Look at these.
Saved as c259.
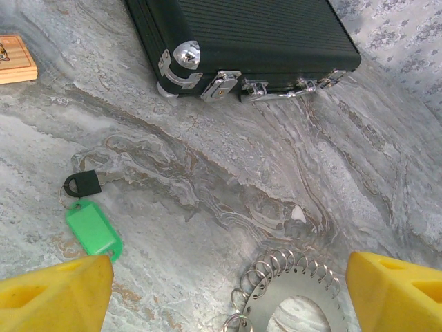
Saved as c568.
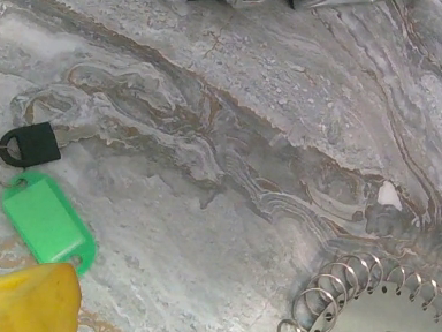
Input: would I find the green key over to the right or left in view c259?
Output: left
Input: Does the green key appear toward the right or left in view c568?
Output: left
